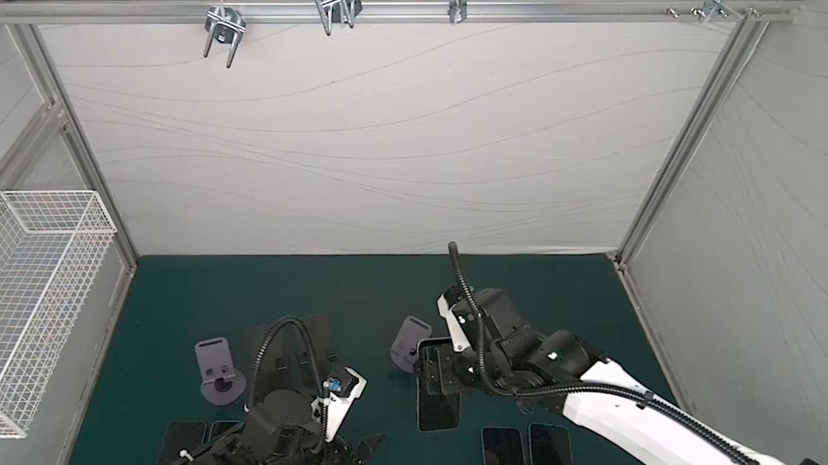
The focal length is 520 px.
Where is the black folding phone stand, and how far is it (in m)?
(264, 343), 0.960 m
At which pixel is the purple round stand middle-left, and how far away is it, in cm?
(220, 380), 97.5 cm
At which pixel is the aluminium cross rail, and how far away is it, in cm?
(754, 7), 80.7 cm
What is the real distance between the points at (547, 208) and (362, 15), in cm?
61.4
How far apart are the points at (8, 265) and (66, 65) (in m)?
0.38
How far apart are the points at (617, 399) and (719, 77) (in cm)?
75.2
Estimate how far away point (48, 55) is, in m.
0.90
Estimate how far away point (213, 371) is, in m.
0.96
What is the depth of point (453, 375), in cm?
70.4
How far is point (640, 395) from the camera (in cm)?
49.5
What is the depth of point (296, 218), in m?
1.18
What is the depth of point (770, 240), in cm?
85.0
